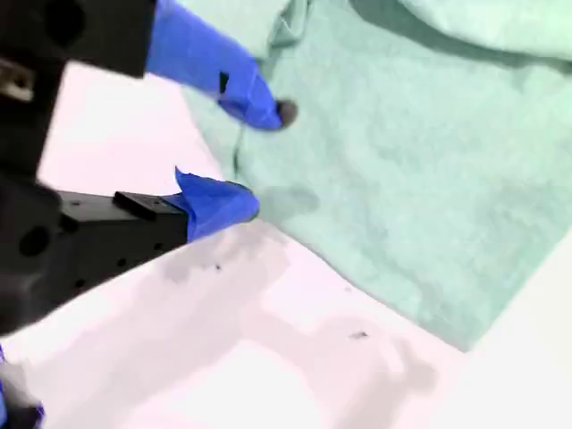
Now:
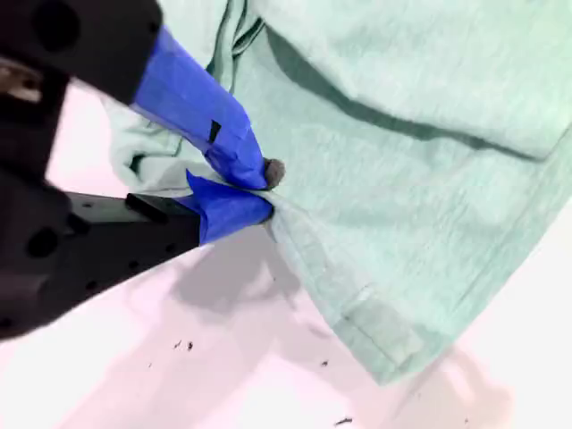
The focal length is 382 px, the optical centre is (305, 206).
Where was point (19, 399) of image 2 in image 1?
[9, 340]
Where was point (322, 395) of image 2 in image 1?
[341, 349]
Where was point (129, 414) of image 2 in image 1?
[135, 359]
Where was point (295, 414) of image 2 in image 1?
[312, 366]
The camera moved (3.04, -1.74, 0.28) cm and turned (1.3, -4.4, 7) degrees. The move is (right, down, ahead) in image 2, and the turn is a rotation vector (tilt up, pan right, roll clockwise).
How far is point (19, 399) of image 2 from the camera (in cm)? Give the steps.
Match in image 1: (9, 340)
Lens distortion: too large to triangulate
Depth by eye ≈ 24.0 cm
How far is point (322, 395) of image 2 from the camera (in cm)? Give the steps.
Match in image 1: (341, 349)
Lens distortion: too large to triangulate
Depth by eye ≈ 16.4 cm
